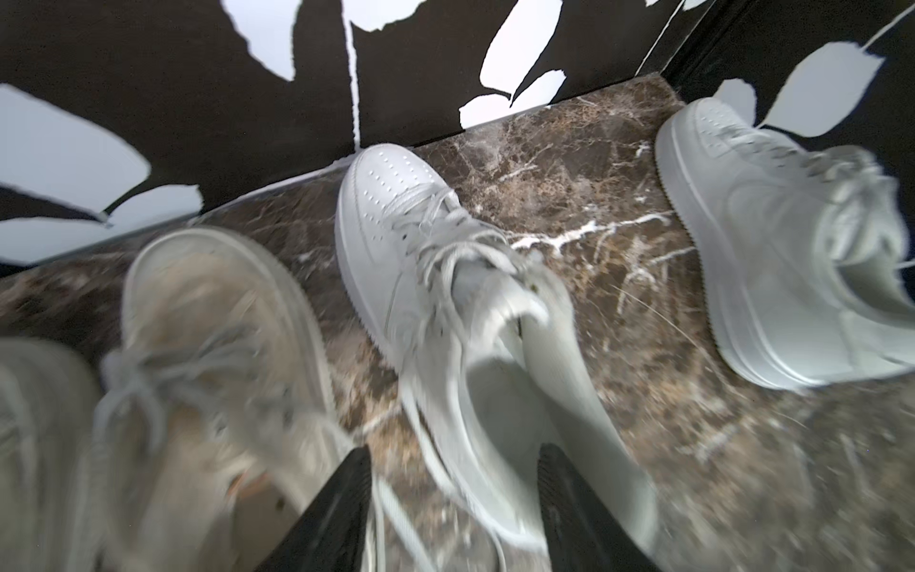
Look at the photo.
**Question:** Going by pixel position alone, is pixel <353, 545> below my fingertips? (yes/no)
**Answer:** Yes

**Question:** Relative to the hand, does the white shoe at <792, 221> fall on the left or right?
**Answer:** right

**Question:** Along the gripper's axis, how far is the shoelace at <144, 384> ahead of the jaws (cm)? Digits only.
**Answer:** 4.3

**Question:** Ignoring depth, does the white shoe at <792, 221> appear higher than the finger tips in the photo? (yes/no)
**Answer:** Yes

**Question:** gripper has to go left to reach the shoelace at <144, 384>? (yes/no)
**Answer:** Yes

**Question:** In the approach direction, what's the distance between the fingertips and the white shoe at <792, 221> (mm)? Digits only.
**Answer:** 165

